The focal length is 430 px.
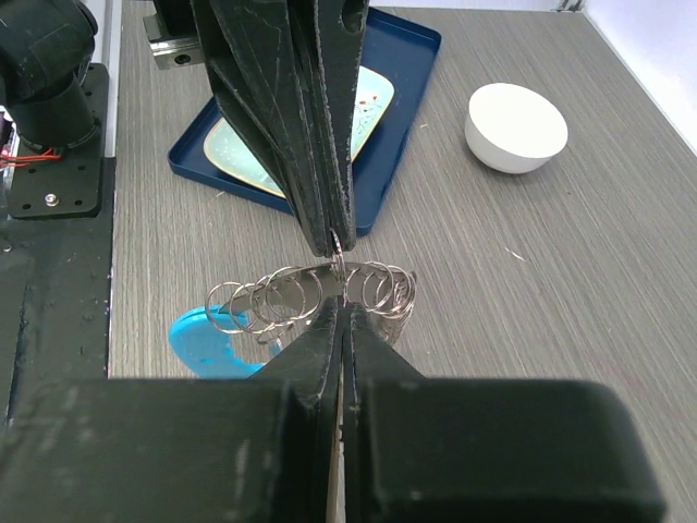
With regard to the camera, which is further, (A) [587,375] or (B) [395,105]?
(B) [395,105]

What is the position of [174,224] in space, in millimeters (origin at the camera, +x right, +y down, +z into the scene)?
(-158, -32, 384)

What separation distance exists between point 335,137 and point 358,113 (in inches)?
14.26

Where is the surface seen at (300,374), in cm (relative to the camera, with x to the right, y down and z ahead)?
(-1.0, 2.2, 8.3)

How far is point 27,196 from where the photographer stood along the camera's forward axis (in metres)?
0.36

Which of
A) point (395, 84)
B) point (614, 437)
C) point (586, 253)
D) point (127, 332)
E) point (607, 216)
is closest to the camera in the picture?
point (614, 437)

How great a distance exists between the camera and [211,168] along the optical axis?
41.7 cm

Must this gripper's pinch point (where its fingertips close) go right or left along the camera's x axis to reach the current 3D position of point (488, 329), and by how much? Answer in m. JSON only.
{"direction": "right", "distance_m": 0.126}

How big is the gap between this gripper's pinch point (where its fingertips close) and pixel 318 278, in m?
0.03

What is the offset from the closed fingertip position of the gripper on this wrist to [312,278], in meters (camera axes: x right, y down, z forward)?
(-0.012, -0.011, 0.021)

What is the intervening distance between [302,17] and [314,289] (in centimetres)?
9.5

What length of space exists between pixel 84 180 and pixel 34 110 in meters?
0.07

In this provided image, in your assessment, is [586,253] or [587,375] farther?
[586,253]

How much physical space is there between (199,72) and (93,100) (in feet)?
0.39

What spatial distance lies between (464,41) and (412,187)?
0.29 meters

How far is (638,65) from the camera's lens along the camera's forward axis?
0.64 m

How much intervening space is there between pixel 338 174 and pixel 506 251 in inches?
12.87

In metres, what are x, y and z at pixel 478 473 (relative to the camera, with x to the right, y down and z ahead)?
(0.009, 0.015, 0.030)

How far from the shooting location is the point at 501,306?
39.4cm

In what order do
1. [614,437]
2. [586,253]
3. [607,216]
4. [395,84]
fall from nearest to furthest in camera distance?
[614,437], [586,253], [607,216], [395,84]

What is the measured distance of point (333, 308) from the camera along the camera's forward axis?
134 millimetres

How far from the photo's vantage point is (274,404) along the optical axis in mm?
35

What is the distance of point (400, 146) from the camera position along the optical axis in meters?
0.47

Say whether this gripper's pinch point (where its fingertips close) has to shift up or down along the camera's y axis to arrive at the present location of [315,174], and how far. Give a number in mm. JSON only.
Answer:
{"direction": "up", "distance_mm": 46}

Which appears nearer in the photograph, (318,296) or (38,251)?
(318,296)

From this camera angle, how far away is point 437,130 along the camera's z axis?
19.62 inches

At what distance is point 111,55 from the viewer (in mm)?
479
